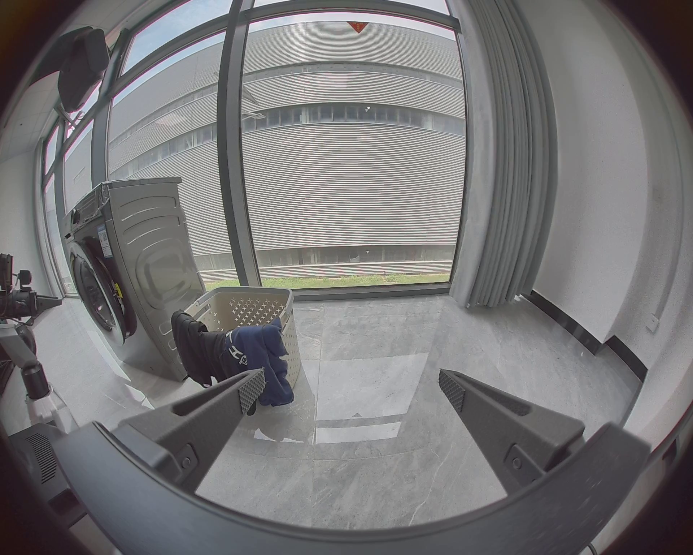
more distant: point column 451, row 121 or point column 497, row 361: point column 451, row 121
estimated 3D distance, point column 255, row 178 to point column 489, row 336: 162.7 centimetres
estimated depth of point column 383, row 219: 115.2 centimetres
measured depth of point column 468, row 183: 102.4 centimetres
point column 489, row 336 rearward offset from point column 281, row 408: 27.9 centimetres
